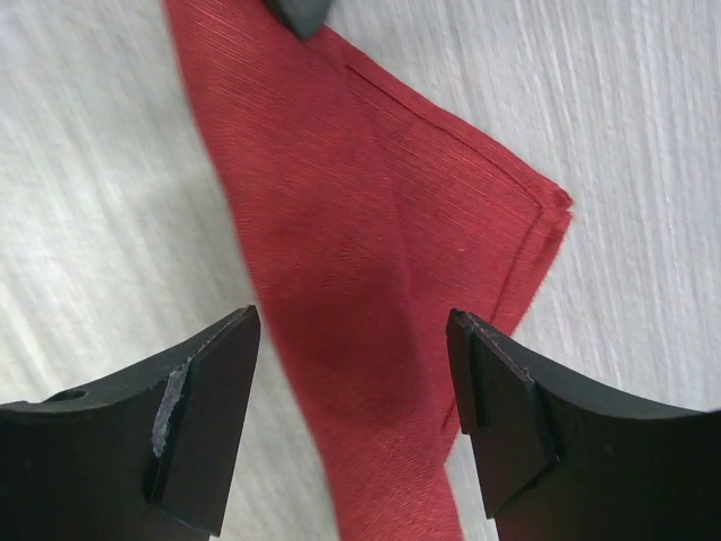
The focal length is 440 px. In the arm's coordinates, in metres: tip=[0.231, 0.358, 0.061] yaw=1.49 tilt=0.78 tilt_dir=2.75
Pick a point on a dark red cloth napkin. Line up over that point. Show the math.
Dark red cloth napkin: pixel (384, 216)
Where the gripper would land: (338, 308)
Error right in the picture ≈ 0.019 m
Error up in the picture ≈ 0.036 m
Picture right, in the arm's axes = (cos(yaw), sin(yaw)) = (cos(1.49), sin(1.49)) = (0.081, 0.997)
Picture up, in the arm's axes = (-sin(yaw), cos(yaw)) = (-0.997, 0.081)
Move = error right × picture right + error up × picture up = 0.019 × (0.081, 0.997) + 0.036 × (-0.997, 0.081) = (-0.034, 0.022) m
New position = tip + move = (0.231, 0.358) + (-0.034, 0.022) = (0.197, 0.380) m
Length of the move = √((-0.034)² + 0.022²) = 0.040 m
Lined up already (within 0.02 m)? 0.040 ≥ 0.02, so no
